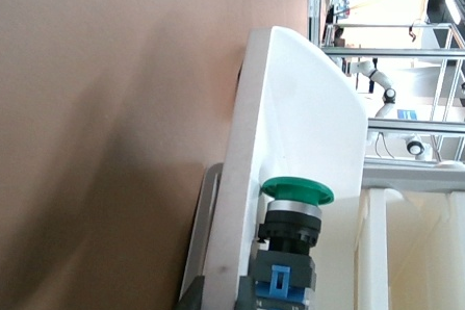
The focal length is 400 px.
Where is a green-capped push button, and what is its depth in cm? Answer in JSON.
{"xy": [308, 191], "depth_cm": 20.3}
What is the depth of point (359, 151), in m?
0.315
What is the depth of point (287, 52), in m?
0.233
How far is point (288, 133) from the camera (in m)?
0.276
